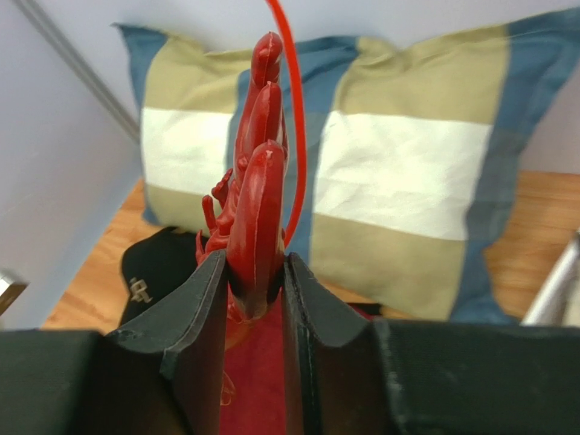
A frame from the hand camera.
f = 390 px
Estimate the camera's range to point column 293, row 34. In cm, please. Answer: 57.1 centimeters
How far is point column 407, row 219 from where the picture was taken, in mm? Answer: 489 millimeters
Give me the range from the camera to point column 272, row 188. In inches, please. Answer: 4.3 inches
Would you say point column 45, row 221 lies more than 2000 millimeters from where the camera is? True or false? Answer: false
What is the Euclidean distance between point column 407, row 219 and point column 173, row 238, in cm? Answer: 41.0 centimeters
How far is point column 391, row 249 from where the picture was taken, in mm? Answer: 504 millimeters
